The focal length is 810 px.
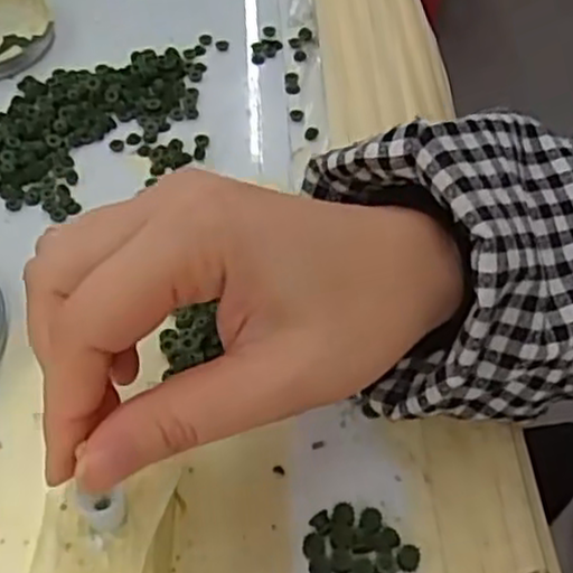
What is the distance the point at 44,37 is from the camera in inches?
17.14

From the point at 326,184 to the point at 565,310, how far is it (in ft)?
0.293

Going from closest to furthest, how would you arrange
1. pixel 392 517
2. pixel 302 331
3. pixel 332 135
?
pixel 302 331 < pixel 392 517 < pixel 332 135

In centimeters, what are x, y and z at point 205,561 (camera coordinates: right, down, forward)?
(-2.7, 9.0, 26.7)

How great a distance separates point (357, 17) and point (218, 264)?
298 millimetres

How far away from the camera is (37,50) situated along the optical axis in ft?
1.418

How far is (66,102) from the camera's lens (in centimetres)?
40.0

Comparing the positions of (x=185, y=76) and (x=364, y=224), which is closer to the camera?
(x=364, y=224)

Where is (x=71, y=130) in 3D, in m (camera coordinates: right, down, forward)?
(-0.104, -0.076, 0.394)

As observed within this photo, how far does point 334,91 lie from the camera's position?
1.357 feet

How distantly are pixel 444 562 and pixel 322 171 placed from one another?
0.445 feet

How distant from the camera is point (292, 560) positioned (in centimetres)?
26.7

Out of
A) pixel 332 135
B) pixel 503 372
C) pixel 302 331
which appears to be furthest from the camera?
pixel 332 135

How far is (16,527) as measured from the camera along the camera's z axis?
27.2cm

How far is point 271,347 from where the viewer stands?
215 mm

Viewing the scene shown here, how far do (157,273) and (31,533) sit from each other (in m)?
0.121

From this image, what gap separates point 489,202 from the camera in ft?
0.752

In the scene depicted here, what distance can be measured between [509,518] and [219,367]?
124mm

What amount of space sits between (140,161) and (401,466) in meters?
0.190

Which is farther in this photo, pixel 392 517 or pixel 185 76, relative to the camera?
pixel 185 76

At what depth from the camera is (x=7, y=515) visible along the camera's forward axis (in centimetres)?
27.5

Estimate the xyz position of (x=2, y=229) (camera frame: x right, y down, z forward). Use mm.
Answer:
(-125, -25, 359)

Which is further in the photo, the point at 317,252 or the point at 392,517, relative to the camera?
the point at 392,517
